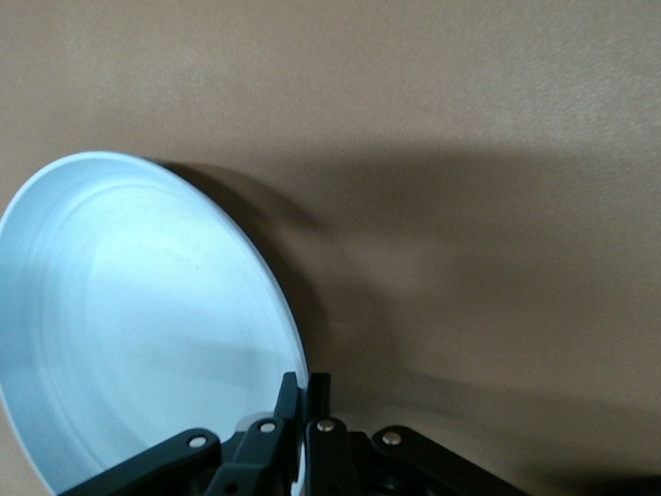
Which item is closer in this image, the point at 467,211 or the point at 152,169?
the point at 467,211

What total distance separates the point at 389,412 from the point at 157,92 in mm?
180

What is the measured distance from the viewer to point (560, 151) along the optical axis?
13.2cm

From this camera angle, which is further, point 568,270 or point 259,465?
point 568,270

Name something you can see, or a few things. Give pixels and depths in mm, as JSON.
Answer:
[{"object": "blue plate", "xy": [135, 321], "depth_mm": 208}]

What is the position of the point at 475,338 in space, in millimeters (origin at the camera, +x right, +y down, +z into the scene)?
(56, 35, 155)

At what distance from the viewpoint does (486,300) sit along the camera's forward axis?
151 mm

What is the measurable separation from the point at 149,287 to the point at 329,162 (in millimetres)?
112

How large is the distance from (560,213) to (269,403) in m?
0.145

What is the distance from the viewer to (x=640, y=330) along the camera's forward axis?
5.30 inches

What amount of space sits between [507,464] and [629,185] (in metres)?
0.117

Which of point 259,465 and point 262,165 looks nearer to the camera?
point 259,465

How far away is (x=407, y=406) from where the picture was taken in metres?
0.173

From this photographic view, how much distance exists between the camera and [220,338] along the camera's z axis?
0.191 metres

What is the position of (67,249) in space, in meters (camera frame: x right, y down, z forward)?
(-0.138, 0.000, 0.206)

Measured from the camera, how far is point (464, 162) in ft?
0.470

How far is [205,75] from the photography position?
0.566 ft

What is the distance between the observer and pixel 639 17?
11.7 centimetres
